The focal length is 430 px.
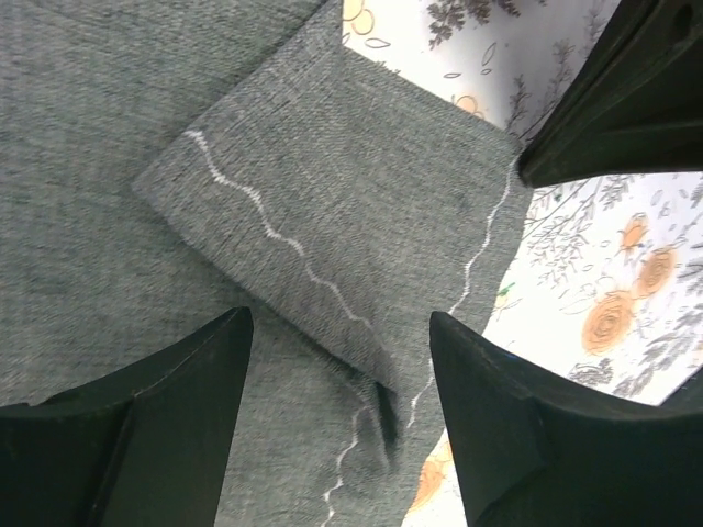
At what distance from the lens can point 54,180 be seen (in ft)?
0.415

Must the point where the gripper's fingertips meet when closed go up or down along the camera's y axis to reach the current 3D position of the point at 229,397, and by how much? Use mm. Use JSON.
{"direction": "down", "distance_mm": 19}

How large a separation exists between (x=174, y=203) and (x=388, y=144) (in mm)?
82

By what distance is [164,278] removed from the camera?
144 mm

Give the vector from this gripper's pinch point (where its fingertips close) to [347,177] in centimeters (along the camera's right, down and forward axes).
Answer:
(0.3, -5.0, 0.3)

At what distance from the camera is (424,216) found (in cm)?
17.7

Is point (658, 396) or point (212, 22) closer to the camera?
point (212, 22)

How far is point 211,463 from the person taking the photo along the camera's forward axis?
0.353 ft

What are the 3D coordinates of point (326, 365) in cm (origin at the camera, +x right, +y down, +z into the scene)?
(-0.7, 4.0, 17.8)

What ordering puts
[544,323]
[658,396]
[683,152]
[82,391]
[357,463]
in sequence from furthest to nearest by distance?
[658,396]
[544,323]
[357,463]
[683,152]
[82,391]

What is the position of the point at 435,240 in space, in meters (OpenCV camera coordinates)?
(0.039, -0.011, 0.182)

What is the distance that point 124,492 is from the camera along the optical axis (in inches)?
2.63

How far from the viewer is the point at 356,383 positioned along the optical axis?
0.186 m

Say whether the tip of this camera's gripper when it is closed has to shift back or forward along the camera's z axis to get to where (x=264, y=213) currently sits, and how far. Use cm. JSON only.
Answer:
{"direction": "back", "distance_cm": 1.9}

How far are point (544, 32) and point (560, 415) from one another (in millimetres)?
167

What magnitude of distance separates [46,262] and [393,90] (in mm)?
129

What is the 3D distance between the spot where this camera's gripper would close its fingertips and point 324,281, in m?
0.014

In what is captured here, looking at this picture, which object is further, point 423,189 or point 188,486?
point 423,189

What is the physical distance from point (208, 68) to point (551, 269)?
18.2 cm

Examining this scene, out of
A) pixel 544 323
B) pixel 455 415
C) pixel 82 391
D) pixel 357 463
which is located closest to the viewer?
pixel 82 391

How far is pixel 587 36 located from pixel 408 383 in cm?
16.9

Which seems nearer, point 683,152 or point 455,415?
point 455,415

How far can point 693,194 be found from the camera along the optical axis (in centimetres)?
24.1

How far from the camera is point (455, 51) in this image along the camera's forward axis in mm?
160

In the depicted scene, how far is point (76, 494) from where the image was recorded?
58 millimetres

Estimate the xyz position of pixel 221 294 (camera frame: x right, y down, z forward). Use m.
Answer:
(-0.043, 0.010, 0.153)

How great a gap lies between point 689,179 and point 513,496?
243 mm
